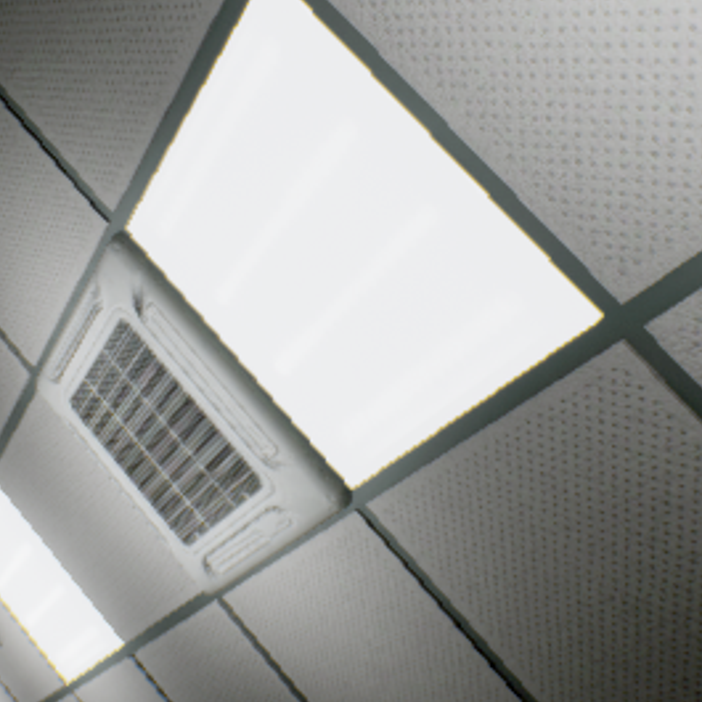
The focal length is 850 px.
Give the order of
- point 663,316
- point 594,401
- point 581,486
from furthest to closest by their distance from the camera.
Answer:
point 581,486 > point 594,401 > point 663,316

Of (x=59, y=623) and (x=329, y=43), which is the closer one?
(x=329, y=43)

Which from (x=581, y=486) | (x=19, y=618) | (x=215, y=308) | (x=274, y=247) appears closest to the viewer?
(x=581, y=486)

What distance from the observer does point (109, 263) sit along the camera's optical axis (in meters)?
2.38

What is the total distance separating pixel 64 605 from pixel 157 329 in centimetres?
221

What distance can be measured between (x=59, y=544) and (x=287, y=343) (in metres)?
2.09

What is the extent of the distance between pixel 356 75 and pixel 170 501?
170 centimetres

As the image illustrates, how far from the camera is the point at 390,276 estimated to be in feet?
6.12

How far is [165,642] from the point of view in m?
3.57

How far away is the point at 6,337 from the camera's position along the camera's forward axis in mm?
3119

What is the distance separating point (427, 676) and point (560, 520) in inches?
33.8

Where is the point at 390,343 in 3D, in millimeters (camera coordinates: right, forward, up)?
(86, 1969, 31)

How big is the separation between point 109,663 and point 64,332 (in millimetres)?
2030

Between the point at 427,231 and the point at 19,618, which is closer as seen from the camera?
the point at 427,231

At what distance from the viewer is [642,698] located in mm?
2097

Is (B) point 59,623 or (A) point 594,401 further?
(B) point 59,623

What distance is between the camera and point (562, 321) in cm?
167

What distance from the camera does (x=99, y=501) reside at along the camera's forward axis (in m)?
3.30

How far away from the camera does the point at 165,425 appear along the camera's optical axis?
2621 mm

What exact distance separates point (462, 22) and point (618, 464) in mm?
929

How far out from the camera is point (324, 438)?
229 cm

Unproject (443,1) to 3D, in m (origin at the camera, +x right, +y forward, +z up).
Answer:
(0.16, 1.45, 0.63)

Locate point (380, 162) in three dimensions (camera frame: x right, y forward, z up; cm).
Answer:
(6, 172, 40)
